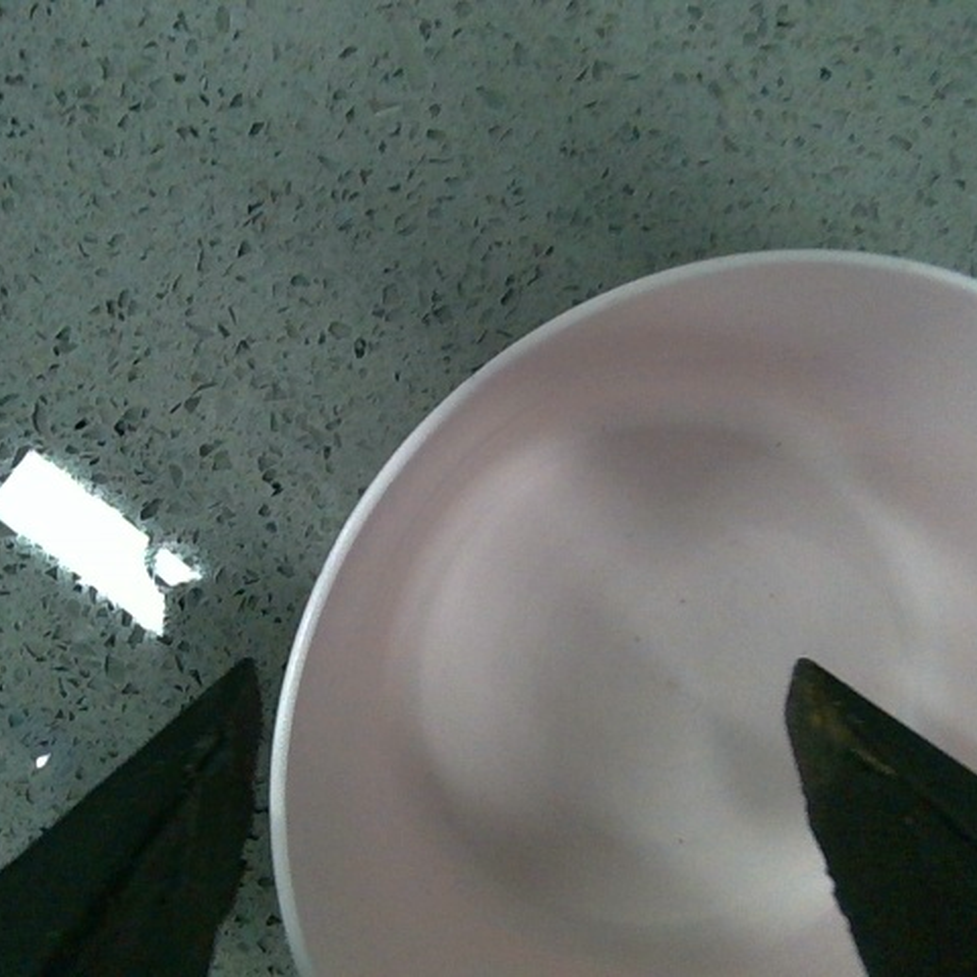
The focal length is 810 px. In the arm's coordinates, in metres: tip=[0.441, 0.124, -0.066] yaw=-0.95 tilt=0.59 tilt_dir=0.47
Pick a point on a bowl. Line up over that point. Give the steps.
Bowl: at (399, 473)
Going straight down, the gripper lands at: (472, 648)
Gap right in the image ≈ -0.015 m
Gap up in the image ≈ 0.024 m
Image right, in the arm's axes = (cos(yaw), sin(yaw)) = (cos(-0.95), sin(-0.95)) = (0.582, -0.813)
Image up, in the arm's axes = (-sin(yaw), cos(yaw)) = (0.813, 0.582)
Move = gap right × image right + gap up × image up = -0.015 × (0.582, -0.813) + 0.024 × (0.813, 0.582) = (0.011, 0.026) m
New position = tip + move = (0.441, 0.124) + (0.011, 0.026) = (0.452, 0.150) m
Length of the move = √(0.011² + 0.026²) = 0.028 m
Lined up before moving (within 0.02 m)? 0.028 ≥ 0.02, so no
